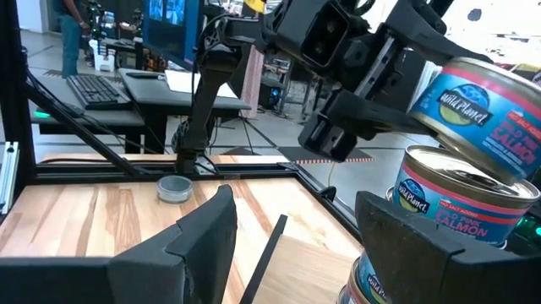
<question>Tell me the sideways offset of the silver lid near [434, 157] relative to the end effector. [cm] Round it.</question>
<answer>11 cm right</answer>
<question>Along the gripper's pointing direction, how far is the fingertip plane from the silver lid near [434, 157]? [cm] Round it.</question>
<answer>about 9 cm</answer>
<question>gripper to the tin near [478, 105]: go left or go right?</question>
<answer>right</answer>
